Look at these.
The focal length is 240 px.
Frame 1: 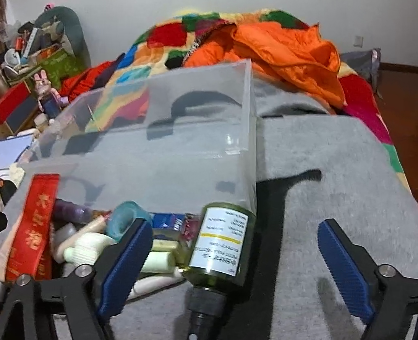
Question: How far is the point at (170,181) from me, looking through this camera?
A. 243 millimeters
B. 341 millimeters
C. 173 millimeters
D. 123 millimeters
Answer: C. 173 millimeters

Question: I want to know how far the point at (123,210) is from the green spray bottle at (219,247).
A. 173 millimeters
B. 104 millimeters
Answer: B. 104 millimeters

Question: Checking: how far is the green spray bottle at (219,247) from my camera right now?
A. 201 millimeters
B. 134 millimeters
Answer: B. 134 millimeters

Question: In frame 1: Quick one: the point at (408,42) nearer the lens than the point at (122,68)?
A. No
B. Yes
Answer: A. No

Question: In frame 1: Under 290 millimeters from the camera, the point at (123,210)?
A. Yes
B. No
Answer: A. Yes

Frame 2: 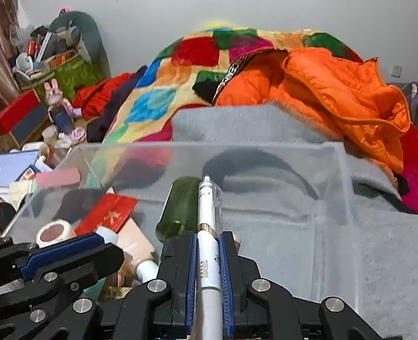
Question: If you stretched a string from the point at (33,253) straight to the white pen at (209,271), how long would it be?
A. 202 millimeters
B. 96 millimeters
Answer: B. 96 millimeters

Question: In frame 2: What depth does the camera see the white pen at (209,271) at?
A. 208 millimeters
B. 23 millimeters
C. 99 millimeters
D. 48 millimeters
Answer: C. 99 millimeters

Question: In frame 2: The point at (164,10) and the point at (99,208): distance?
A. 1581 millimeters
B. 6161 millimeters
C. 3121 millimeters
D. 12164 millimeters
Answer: A. 1581 millimeters

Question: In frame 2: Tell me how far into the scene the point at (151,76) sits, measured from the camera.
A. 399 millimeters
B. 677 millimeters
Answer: B. 677 millimeters

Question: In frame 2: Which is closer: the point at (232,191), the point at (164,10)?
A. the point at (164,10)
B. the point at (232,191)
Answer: B. the point at (232,191)

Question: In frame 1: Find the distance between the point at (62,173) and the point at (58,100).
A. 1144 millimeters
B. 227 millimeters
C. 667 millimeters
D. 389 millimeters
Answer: A. 1144 millimeters

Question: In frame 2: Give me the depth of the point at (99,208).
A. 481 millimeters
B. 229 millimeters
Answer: B. 229 millimeters

